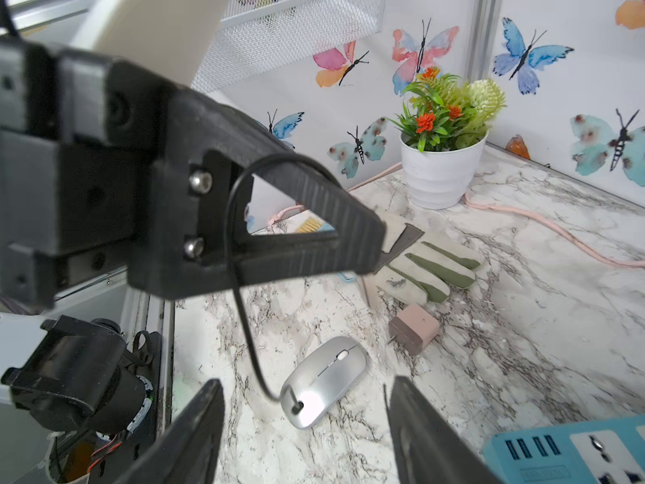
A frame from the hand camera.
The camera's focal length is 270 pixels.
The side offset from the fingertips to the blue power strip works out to 22.3 centimeters to the right.
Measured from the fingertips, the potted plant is 41.5 centimeters away.
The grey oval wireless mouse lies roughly 23.8 centimeters from the fingertips.
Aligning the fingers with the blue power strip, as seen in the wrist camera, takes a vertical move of 15.4 centimeters down.
